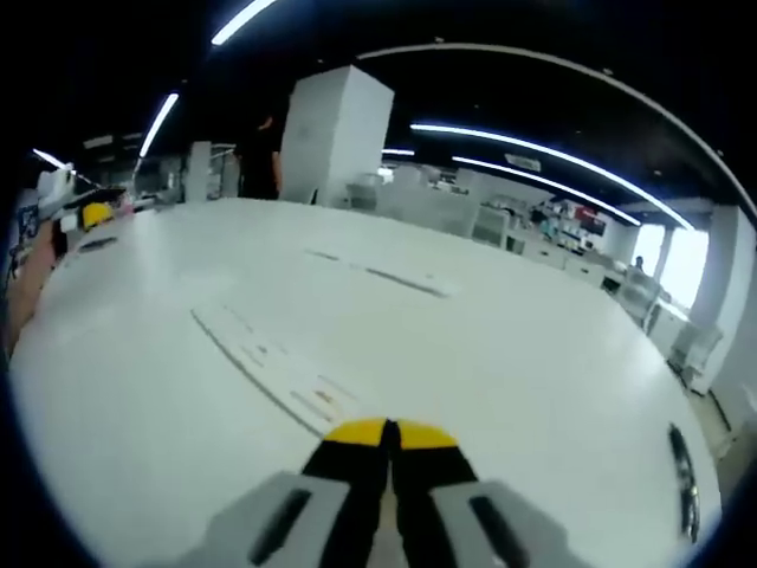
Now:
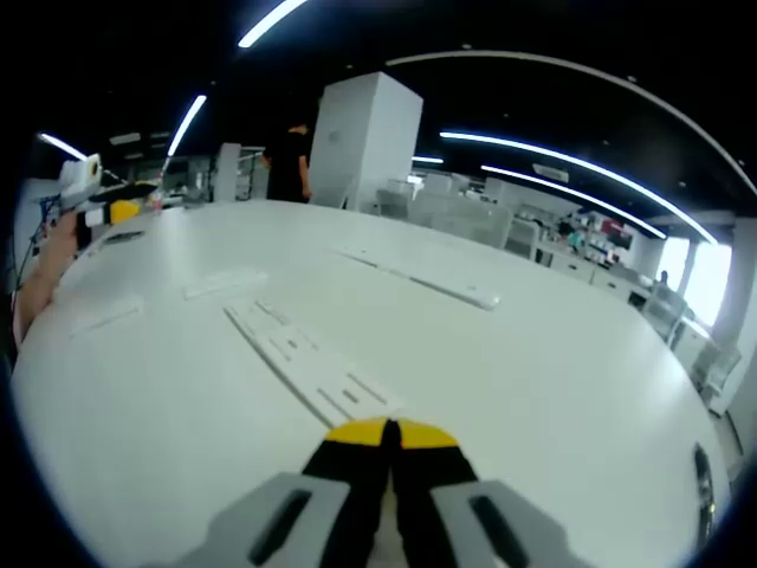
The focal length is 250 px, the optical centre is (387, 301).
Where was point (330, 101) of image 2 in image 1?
[301, 96]
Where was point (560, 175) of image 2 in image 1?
[532, 165]
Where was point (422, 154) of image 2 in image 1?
[393, 146]
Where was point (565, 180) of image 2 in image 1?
[538, 169]
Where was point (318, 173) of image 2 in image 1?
[288, 169]
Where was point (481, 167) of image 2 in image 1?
[453, 158]
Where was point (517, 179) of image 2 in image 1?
[489, 169]
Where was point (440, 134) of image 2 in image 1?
[411, 126]
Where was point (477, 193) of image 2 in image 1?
[448, 184]
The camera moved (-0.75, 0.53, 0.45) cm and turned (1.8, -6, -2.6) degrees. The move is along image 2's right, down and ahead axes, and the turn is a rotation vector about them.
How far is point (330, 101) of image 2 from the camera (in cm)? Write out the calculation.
Match in image 1: (301, 96)
Lens distortion: too large to triangulate
Depth by eye ≈ 245.6 cm
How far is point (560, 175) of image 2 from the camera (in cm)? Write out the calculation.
Match in image 1: (532, 165)
Lens distortion: too large to triangulate
Depth by eye ≈ 332.7 cm
